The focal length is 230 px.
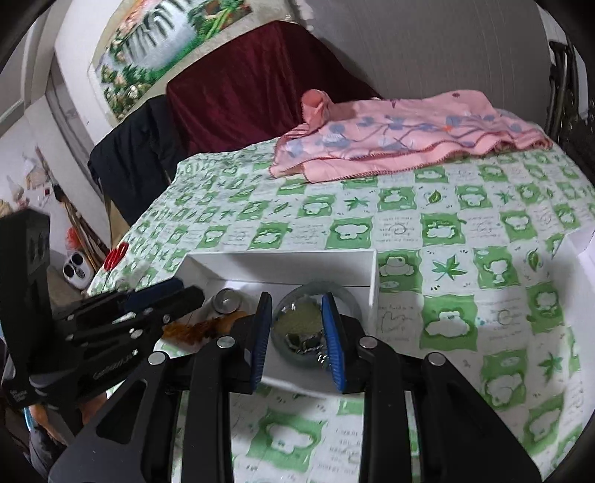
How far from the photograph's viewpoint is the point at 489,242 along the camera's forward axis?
6.06 inches

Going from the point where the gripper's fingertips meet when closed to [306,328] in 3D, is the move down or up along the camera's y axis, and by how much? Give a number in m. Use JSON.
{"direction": "down", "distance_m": 0.024}

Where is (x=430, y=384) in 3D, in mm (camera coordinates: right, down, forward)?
(40, 42, 50)

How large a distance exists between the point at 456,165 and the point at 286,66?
0.37 m

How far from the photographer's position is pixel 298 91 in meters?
0.40

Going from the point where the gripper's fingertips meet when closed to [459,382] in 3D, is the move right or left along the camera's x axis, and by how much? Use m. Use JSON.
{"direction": "right", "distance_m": 0.049}

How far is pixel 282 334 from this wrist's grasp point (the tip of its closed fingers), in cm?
4.5

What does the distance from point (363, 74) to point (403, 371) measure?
0.69m

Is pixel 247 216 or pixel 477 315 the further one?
pixel 247 216

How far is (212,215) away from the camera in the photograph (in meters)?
0.35

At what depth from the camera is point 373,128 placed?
0.34m

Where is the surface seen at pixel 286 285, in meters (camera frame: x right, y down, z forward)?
(-0.008, 0.037, 0.202)

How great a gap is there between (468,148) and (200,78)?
609 millimetres

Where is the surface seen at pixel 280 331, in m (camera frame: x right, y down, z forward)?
(-0.011, 0.066, 0.162)

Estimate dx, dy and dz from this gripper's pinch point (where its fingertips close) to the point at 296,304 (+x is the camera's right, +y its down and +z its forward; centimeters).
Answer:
(0.0, 1.2, 4.8)

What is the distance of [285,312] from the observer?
17.5 centimetres

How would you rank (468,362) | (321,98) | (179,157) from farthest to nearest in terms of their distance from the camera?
1. (179,157)
2. (321,98)
3. (468,362)

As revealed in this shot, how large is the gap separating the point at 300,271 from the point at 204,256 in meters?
0.10

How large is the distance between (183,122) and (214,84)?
0.17m

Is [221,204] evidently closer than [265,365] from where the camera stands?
No

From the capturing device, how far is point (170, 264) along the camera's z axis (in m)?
0.30

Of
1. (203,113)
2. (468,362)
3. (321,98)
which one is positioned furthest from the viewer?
(203,113)

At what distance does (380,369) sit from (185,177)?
2.181 feet

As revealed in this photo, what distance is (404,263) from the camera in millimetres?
178

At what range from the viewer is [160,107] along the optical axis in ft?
2.06

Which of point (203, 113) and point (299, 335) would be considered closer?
point (299, 335)

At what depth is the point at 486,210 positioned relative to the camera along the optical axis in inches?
6.96
